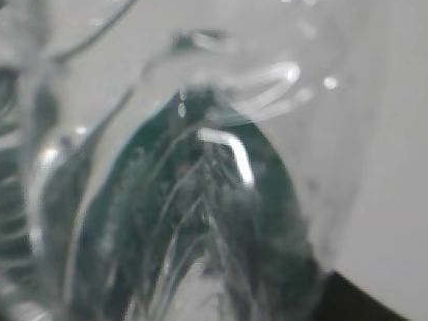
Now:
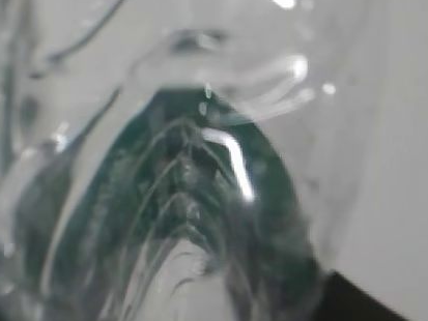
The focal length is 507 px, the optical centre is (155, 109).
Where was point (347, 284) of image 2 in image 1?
on the gripper
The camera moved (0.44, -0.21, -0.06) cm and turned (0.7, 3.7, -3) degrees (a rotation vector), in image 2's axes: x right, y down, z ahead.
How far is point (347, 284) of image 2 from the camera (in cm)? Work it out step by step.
In image 1: it moves with the camera, so can't triangulate
Depth by eye ~ 8.0 cm
